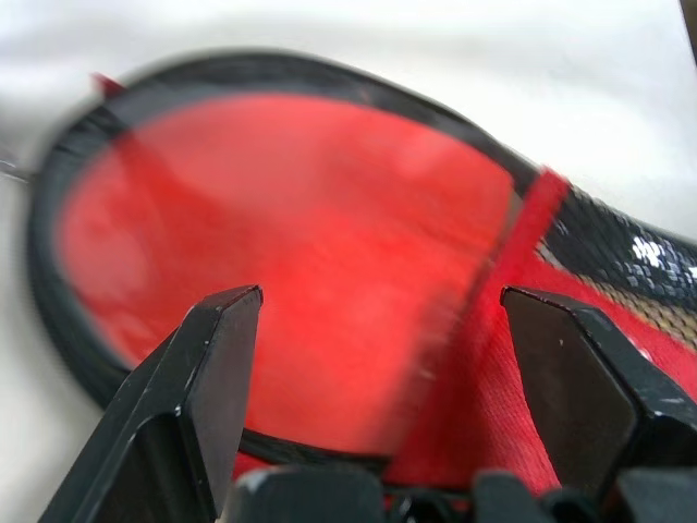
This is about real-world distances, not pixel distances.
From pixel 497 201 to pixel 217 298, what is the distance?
115 mm

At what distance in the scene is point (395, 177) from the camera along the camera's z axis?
0.556 ft

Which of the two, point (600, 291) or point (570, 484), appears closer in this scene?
point (570, 484)

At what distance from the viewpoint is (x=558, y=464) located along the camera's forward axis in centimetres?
7.9

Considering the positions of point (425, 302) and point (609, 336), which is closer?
point (609, 336)

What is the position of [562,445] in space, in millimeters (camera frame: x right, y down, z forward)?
(39, 33, 77)

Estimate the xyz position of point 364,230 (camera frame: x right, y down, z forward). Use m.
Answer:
(0.006, -0.012, 0.158)

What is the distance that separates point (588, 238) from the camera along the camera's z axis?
0.464 feet

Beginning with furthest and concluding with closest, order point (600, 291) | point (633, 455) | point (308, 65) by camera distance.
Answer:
1. point (308, 65)
2. point (600, 291)
3. point (633, 455)

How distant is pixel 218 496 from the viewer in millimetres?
70

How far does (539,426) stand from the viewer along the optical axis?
8.6 centimetres

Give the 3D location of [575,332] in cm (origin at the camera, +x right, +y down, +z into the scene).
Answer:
(3.9, 1.2, 7.3)

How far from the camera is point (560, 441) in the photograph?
0.255 feet

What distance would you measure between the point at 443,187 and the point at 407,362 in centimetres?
7.2

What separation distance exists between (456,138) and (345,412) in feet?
0.393

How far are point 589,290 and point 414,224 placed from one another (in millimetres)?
62

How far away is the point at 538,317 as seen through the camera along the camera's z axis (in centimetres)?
8.8

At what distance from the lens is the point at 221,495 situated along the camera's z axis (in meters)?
0.071

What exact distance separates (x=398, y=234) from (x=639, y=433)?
4.19 inches

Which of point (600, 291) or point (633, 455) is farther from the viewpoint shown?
point (600, 291)

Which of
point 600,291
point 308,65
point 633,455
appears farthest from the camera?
point 308,65

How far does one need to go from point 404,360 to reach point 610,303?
66mm

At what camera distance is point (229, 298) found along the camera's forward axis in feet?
0.282
